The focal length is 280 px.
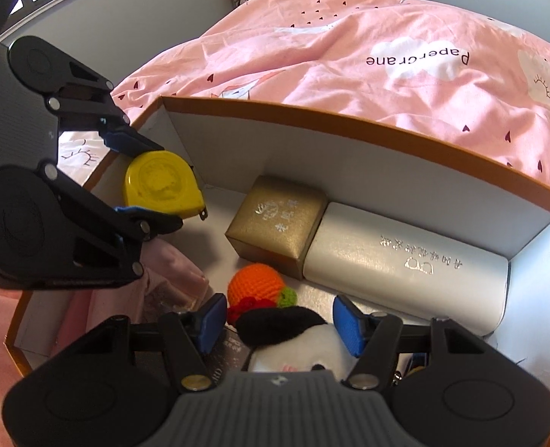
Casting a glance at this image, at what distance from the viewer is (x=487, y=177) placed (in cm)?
12.6

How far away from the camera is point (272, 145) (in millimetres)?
191

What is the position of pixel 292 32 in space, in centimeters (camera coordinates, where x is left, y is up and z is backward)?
(-3.4, 38.8, -48.3)

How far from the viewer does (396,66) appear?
0.362 m

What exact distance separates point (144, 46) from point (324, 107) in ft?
4.576

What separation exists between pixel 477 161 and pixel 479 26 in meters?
0.459

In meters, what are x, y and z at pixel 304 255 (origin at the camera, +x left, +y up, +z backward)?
(-0.021, -0.022, -0.196)

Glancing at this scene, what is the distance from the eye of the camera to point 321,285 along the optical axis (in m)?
0.209

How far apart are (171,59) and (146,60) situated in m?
1.046

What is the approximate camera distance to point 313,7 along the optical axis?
60.8 centimetres

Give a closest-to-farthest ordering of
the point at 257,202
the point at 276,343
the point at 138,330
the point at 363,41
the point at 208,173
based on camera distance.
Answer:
the point at 138,330, the point at 276,343, the point at 257,202, the point at 208,173, the point at 363,41

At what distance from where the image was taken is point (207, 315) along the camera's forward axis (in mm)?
105

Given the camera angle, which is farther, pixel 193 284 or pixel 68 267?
pixel 193 284

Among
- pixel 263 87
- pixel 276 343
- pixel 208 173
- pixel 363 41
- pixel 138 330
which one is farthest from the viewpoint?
pixel 363 41

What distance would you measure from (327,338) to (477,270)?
12.8 centimetres

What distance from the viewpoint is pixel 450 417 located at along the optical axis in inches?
1.45

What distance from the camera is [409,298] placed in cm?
17.4

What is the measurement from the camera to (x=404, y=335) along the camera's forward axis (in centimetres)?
7.8

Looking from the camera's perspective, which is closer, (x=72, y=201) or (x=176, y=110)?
(x=72, y=201)

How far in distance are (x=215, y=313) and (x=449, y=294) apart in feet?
0.507

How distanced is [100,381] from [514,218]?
0.705ft

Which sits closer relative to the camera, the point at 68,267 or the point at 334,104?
the point at 68,267

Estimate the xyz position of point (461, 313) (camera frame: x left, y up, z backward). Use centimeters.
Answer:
(-12.9, -6.1, -16.0)
